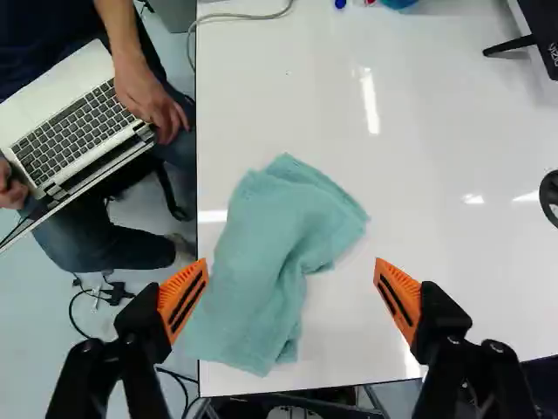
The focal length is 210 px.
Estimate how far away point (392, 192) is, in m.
0.27
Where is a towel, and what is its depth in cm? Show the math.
Pixel: (275, 253)
Edges: (217, 362), (320, 172)
Apparent size = √((320 - 217)² + (362 - 172)²) = 216 px
Real size ≈ 24.1 cm
Depth = focal length · real size / apparent size = 210 · 24.1 / 216 = 23.4 cm
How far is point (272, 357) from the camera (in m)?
0.22
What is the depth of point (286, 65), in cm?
31.1
